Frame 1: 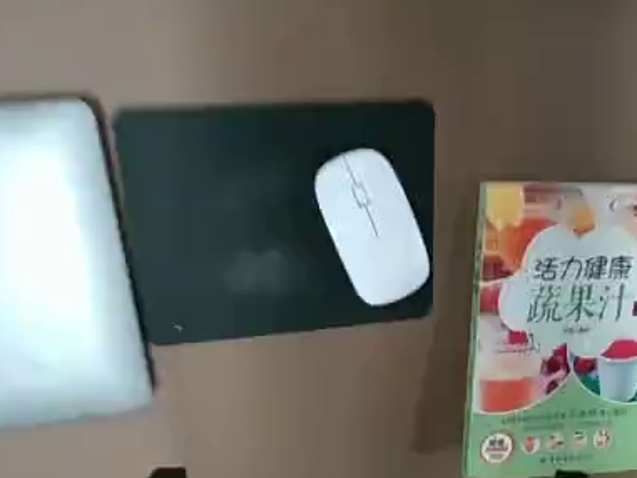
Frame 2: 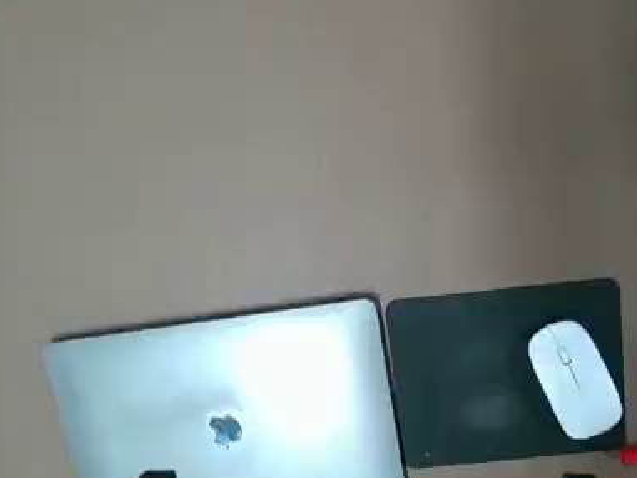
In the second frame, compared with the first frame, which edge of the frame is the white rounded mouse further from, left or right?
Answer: Left.
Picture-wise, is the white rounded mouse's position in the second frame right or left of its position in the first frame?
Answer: Right.
